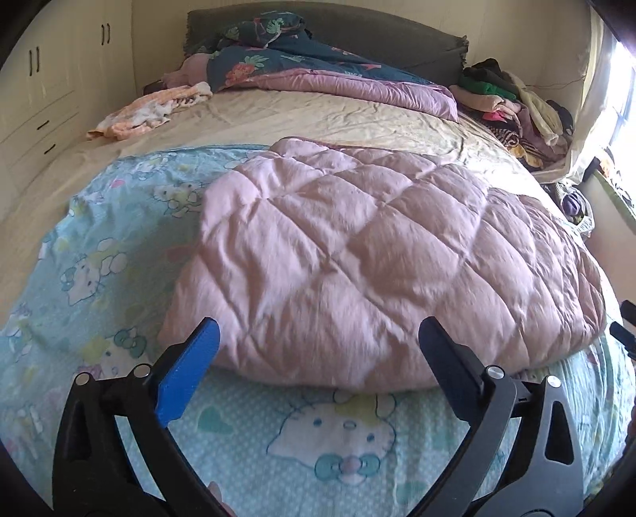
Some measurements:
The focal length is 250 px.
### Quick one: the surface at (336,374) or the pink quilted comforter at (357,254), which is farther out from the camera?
That's the pink quilted comforter at (357,254).

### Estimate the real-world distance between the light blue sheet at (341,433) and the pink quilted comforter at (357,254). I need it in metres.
I'd say 0.15 m.

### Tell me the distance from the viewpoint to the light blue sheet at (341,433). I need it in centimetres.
The camera is 16 cm from the light blue sheet at (341,433).

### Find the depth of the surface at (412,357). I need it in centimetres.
14 cm.

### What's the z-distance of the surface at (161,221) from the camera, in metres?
Around 0.29 m.

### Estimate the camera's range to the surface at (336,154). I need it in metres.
Roughly 0.28 m from the viewpoint.

